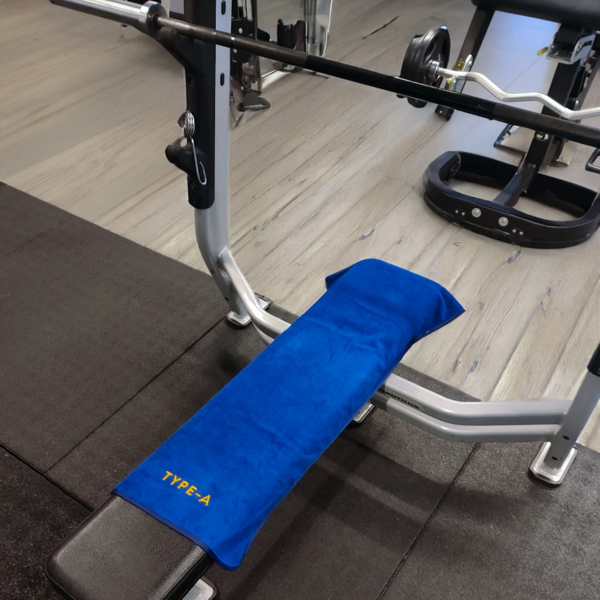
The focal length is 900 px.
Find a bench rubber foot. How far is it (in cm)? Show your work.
Position in the image: (549, 471)
Opposite edges: (530, 471), (574, 459)
Size in the image = sqrt((574 - 530)**2 + (471 - 459)**2) = 46 px
Actual size ~ 13.5 cm
Depth = focal length * actual size / size in the image = 900 * 13.5 / 46 = 264.1 cm
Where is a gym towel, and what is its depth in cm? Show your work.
Position in the image: (286, 408)
Opposite edges: (166, 523), (418, 276)
Size in the image = sqrt((418 - 166)**2 + (523 - 276)**2) = 353 px
Actual size ~ 90.7 cm
Depth = focal length * actual size / size in the image = 900 * 90.7 / 353 = 231.2 cm
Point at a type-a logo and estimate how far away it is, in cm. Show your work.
Position in the image: (185, 487)
Opposite edges: (165, 474), (209, 501)
Size in the image = sqrt((209 - 165)**2 + (501 - 474)**2) = 52 px
Actual size ~ 12.2 cm
Depth = focal length * actual size / size in the image = 900 * 12.2 / 52 = 211.2 cm
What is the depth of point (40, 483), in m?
2.69
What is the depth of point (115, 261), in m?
3.49
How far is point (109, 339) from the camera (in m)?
3.15
